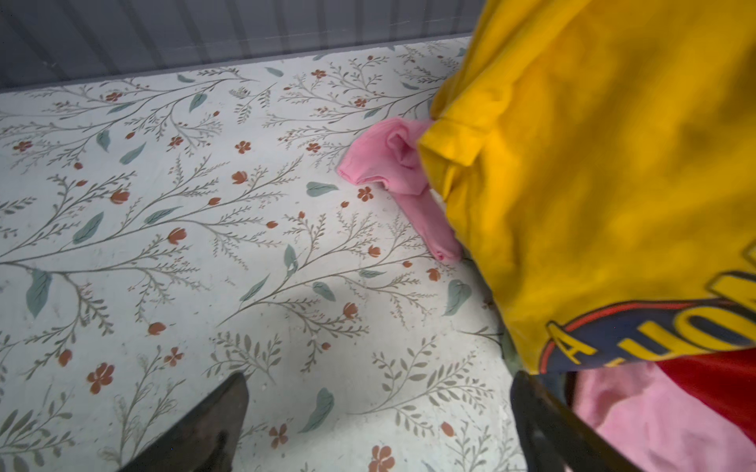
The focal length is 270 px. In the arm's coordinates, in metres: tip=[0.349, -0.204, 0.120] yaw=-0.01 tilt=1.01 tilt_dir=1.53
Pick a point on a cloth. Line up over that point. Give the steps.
Cloth: at (382, 158)
Where the gripper would land: (368, 398)
Offset right in the image ≈ 0.011 m
Offset up in the image ≈ 0.198 m
Image right, in the arm's axes = (cos(yaw), sin(yaw)) = (cos(-0.01), sin(-0.01)) = (1.000, -0.010)
Image up, in the arm's axes = (-sin(yaw), cos(yaw)) = (0.010, 1.000)
Move = offset right × image right + offset up × image up = 0.011 × (1.000, -0.010) + 0.198 × (0.010, 1.000) = (0.013, 0.198) m
Target = tip + move = (0.349, -0.204) + (0.013, 0.198) = (0.362, -0.006) m
Distance to move = √(0.013² + 0.198²) = 0.198 m
Lined up before moving (within 0.02 m)? 0.198 ≥ 0.02, so no
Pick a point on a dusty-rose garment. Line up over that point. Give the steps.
Dusty-rose garment: at (655, 421)
Where the gripper would land: (368, 398)
Offset right in the image ≈ 0.203 m
Offset up in the image ≈ -0.014 m
Image right, in the arm's axes = (cos(yaw), sin(yaw)) = (cos(-0.01), sin(-0.01)) = (1.000, -0.010)
Image up, in the arm's axes = (-sin(yaw), cos(yaw)) = (0.010, 1.000)
Move = offset right × image right + offset up × image up = 0.203 × (1.000, -0.010) + (-0.014) × (0.010, 1.000) = (0.203, -0.016) m
Target = tip + move = (0.349, -0.204) + (0.203, -0.016) = (0.552, -0.220) m
Distance to move = √(0.203² + (-0.016)²) = 0.204 m
Lined up before moving (within 0.02 m)? 0.204 ≥ 0.02, so no
